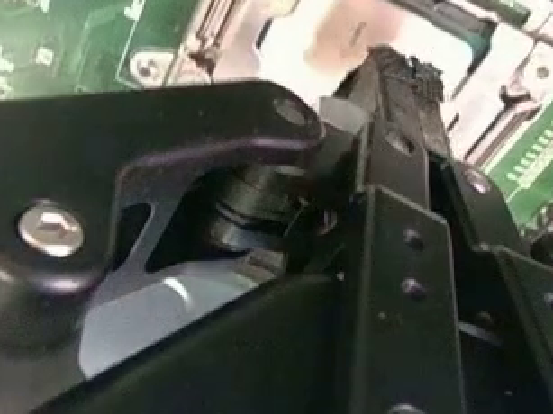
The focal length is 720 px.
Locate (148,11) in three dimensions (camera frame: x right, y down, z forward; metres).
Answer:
(-0.031, -0.047, 0.172)

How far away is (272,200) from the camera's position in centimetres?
10.8

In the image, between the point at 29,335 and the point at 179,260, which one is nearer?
the point at 29,335

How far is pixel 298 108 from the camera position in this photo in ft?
0.362

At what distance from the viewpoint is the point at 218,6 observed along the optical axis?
160 millimetres

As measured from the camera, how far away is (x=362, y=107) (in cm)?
13.5

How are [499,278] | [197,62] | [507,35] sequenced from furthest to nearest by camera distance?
[197,62]
[507,35]
[499,278]

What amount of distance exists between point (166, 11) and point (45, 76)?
41 mm

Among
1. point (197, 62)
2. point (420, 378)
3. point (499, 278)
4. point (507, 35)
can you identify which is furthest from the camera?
point (197, 62)

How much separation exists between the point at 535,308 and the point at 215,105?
0.051 m

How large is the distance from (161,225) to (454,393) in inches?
1.83

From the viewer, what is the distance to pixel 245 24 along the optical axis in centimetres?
16.1

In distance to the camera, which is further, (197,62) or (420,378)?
(197,62)

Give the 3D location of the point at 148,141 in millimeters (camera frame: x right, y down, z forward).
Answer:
(-16, -8, 90)

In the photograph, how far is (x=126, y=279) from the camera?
0.097 m

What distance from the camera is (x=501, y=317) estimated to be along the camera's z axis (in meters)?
0.092

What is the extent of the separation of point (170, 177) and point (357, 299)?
0.030m

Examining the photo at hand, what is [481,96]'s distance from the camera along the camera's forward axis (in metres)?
0.163

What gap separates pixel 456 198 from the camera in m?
0.116

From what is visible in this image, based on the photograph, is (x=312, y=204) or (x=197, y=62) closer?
(x=312, y=204)

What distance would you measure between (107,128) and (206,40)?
0.277ft

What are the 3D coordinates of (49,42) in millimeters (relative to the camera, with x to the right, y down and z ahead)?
(-57, -42, 184)

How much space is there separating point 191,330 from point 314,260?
0.102 ft
